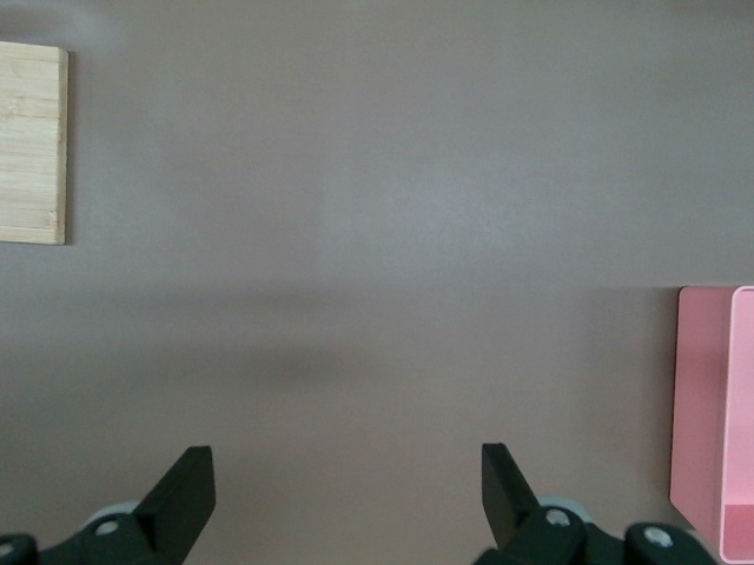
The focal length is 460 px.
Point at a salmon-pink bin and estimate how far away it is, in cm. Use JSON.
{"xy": [713, 414], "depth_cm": 52.2}
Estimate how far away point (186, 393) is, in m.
0.59
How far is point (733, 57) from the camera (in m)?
0.57
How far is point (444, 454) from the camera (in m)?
0.60
